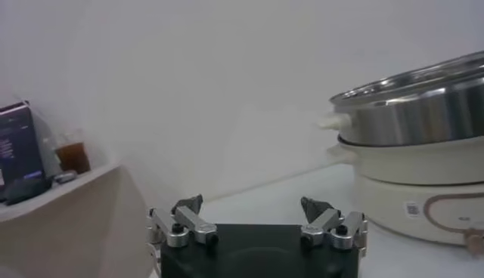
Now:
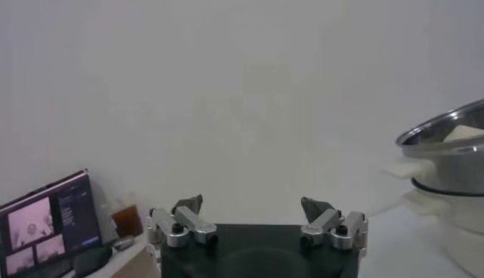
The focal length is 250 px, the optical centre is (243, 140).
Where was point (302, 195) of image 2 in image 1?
[250, 147]
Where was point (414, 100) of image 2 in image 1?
[364, 67]
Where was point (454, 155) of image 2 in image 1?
[366, 109]
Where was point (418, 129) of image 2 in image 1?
[353, 92]
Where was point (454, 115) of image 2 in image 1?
[385, 83]
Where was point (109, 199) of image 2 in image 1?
[52, 134]
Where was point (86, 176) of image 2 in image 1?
[27, 109]
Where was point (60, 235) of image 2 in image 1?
[1, 168]
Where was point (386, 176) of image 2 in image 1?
[328, 136]
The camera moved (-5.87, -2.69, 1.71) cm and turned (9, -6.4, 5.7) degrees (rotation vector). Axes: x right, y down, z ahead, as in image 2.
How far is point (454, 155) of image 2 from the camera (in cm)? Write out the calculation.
In image 1: (366, 109)
Lens distortion: small
Without the rotation = (366, 109) rotated by (-9, 6.4, -5.7) degrees = (399, 134)
Disparity in x = 399 - 454 = -55 px
Pixels from centre = 399 - 243 = 156 px
Depth = (focal length * move right - pixels from centre * move ahead) / disparity = (250 * (-5.87) - 156 * 1.71) / (-55) = (-1467.5 - 266.76) / (-55) = -1734.26 / (-55) = 31.5 cm
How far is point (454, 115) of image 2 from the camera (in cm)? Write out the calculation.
In image 1: (385, 83)
Lens distortion: small
Without the rotation = (385, 83) rotated by (-9, 6.4, -5.7) degrees = (415, 105)
Disparity in x = 415 - 454 = -39 px
Pixels from centre = 415 - 243 = 172 px
Depth = (focal length * move right - pixels from centre * move ahead) / disparity = (250 * (-5.87) - 172 * 1.71) / (-39) = (-1467.5 - 294.12) / (-39) = -1761.62 / (-39) = 45.2 cm
